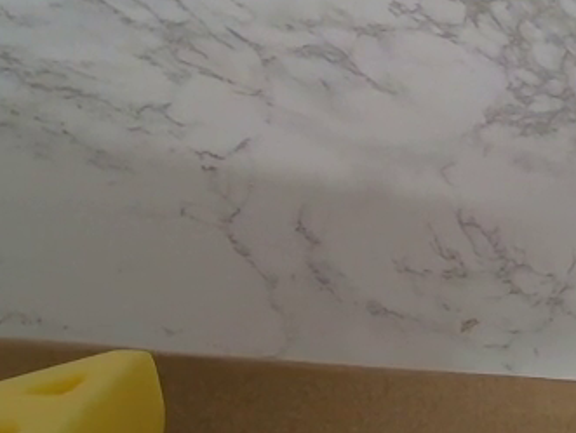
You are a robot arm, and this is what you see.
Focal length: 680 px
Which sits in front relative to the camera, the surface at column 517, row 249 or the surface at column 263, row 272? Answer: surface at column 263, row 272
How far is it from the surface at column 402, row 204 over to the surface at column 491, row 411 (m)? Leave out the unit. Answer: 0.220
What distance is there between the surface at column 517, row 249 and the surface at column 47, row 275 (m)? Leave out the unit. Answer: 0.251
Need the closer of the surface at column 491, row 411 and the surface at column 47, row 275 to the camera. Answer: surface at column 491, row 411
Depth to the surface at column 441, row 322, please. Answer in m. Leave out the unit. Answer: 0.343
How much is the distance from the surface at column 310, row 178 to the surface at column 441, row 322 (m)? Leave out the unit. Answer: 0.099
